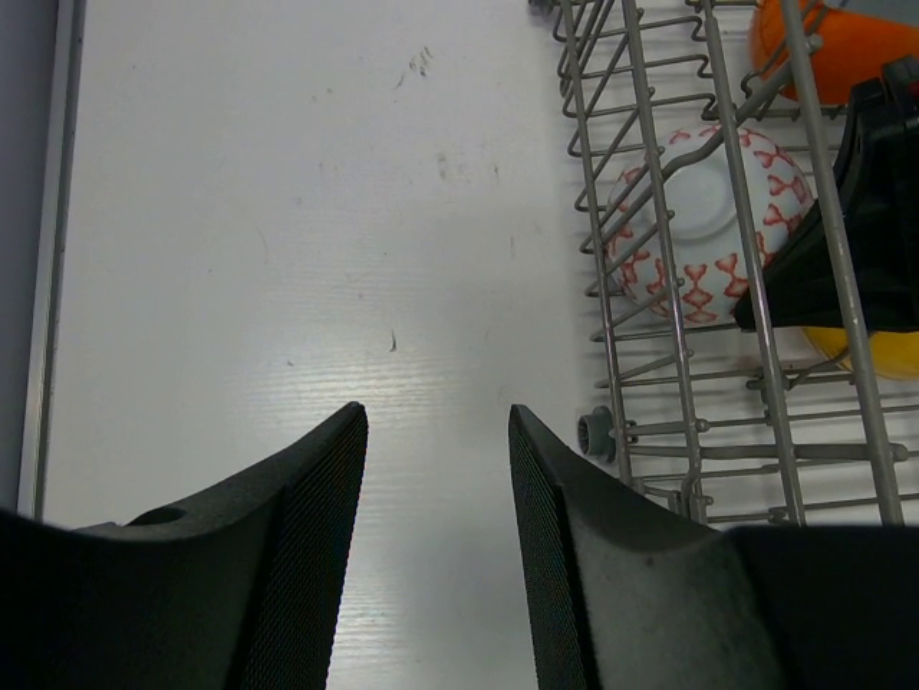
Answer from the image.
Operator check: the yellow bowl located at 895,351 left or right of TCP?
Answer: Right!
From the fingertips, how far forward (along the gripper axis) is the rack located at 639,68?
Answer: Roughly 6.8 inches ahead of the tips.
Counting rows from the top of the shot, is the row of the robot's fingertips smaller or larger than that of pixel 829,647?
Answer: The row number is smaller for the robot's fingertips.
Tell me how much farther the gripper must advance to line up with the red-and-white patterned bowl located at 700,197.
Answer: Around 6.4 inches forward.
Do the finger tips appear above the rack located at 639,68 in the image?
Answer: No.
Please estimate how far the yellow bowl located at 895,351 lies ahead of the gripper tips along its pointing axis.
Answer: Roughly 4.4 inches.
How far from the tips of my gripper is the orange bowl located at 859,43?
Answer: approx 13.9 inches
